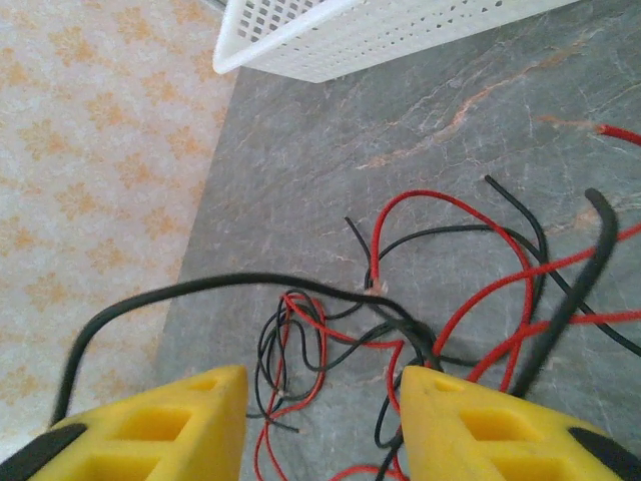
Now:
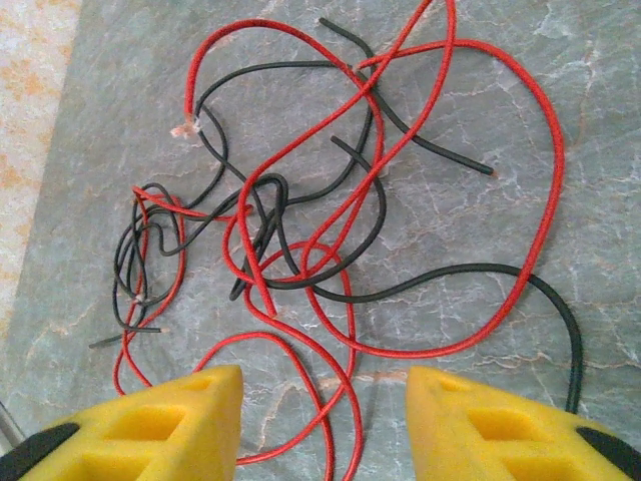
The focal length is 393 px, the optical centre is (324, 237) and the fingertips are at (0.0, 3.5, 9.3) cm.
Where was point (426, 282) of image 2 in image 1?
out of view
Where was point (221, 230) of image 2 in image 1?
[364, 354]
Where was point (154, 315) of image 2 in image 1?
[291, 408]
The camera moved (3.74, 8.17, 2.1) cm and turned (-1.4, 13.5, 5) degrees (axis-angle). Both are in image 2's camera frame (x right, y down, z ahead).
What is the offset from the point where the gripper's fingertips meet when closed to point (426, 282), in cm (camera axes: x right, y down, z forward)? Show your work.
Same point in image 1: out of view, so can't triangulate
Depth by eye ≈ 16.8 cm
Right of the camera = (x - centre x) · depth / focal length = (426 - 324) · 16.8 / 393 = 4.4 cm
Down from the camera = (y - centre y) · depth / focal length = (282 - 237) · 16.8 / 393 = 1.9 cm
Offset = (right, down, depth) - fingertips = (4.4, 1.9, 16.8) - (0.0, 3.5, 9.3) = (4.4, -1.6, 7.5) cm
If I closed now, would that point be between the fingertips? no
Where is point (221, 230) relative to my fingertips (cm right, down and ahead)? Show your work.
Same point in image 1: (364, 354)
Lens distortion: small
Corrected for the turn = (364, 354) rotated by (1.4, -13.5, -5) degrees = (281, 344)
Parallax in y = 344 - 230 = 114 px
Pixels from centre = 344 - 237 = 107 px
Depth = (focal length · move down - pixels from centre · move ahead) / parallax = (393 · 8.17 - 107 · 2.1) / 114 = (3210.81 - 224.7) / 114 = 2986.11 / 114 = 26.2 cm
Right of the camera = (x - centre x) · depth / focal length = (221 - 324) · 26.2 / 393 = -6.9 cm
Down from the camera = (y - centre y) · depth / focal length = (230 - 237) · 26.2 / 393 = -0.5 cm
Offset = (right, down, depth) - fingertips = (-6.9, -0.5, 26.2) - (0.0, 3.5, 9.3) = (-6.9, -4.0, 16.9) cm
If I closed now, would that point be between the fingertips? no
